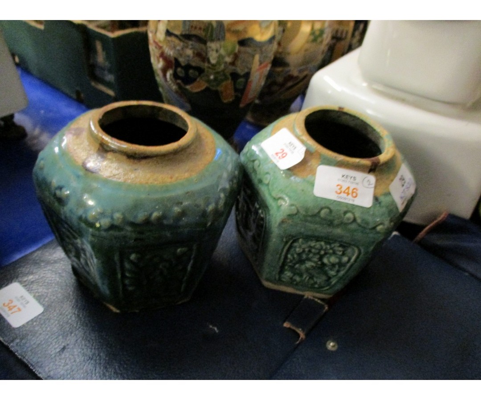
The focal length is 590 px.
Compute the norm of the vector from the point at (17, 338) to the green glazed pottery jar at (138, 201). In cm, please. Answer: around 14.3 centimetres
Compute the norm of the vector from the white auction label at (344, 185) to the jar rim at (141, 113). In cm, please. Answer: around 14.0 centimetres
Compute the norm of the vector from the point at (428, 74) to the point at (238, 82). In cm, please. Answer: around 15.0 centimetres
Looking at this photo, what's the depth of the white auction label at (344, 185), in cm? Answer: around 37.1 centimetres
